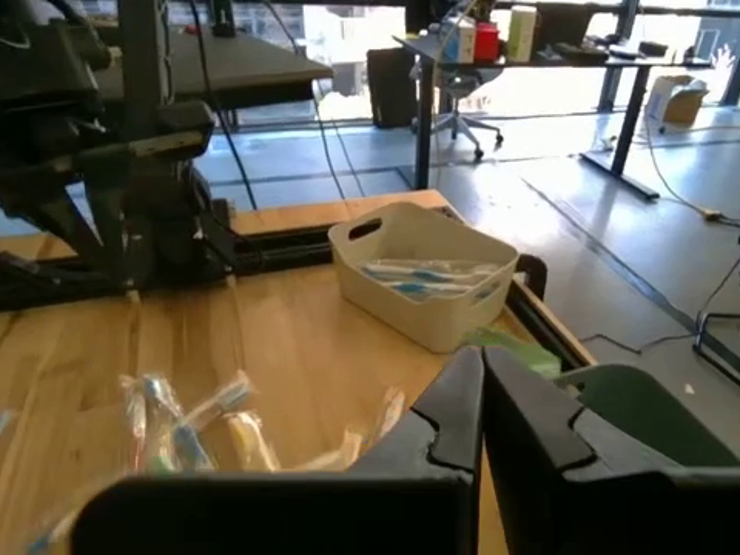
For this image, determine the depth of the pale bin located at x=410, y=232.
654 mm
How broad is the pale bin located at x=410, y=232?
224 mm
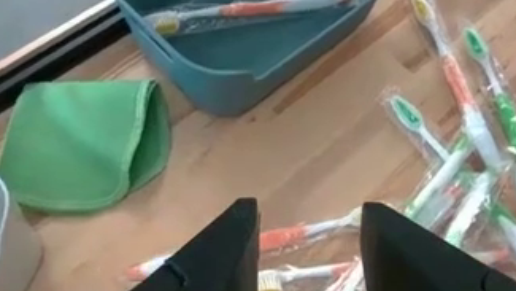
For this image, determine the depth of the green cloth located at x=86, y=145.
359 mm
How broad is the green cloth located at x=86, y=145?
113 mm
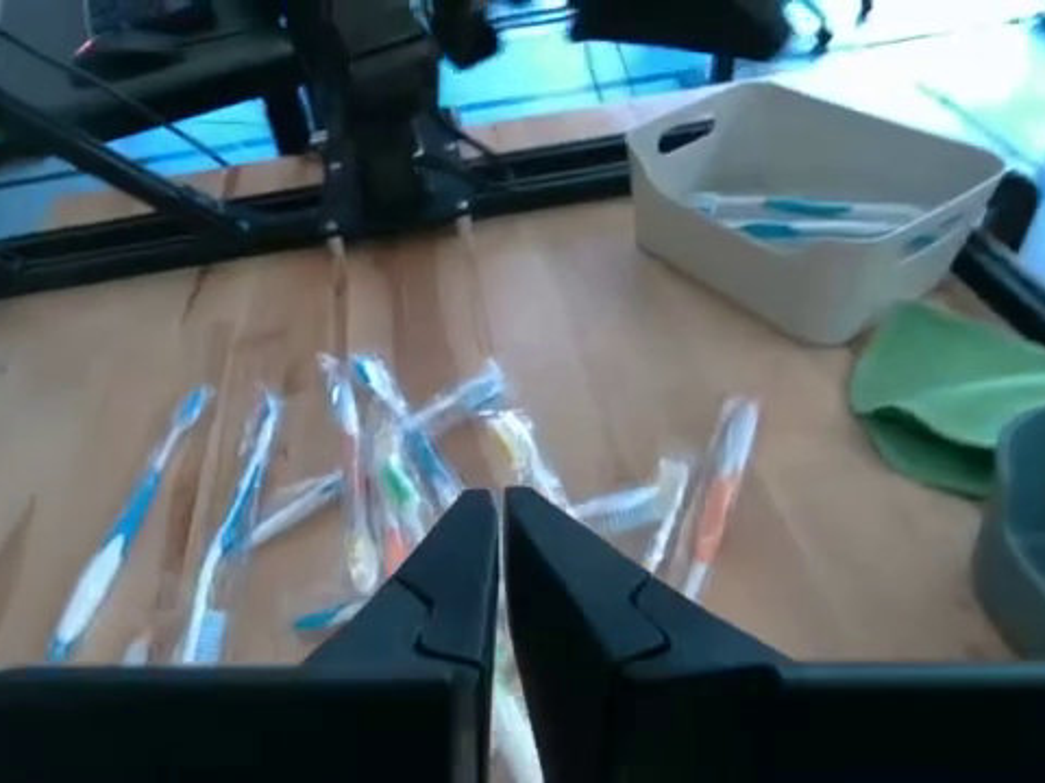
For this image, determine the depth of the white bin located at x=791, y=144.
519 mm
How broad is the white bin located at x=791, y=144?
202 mm
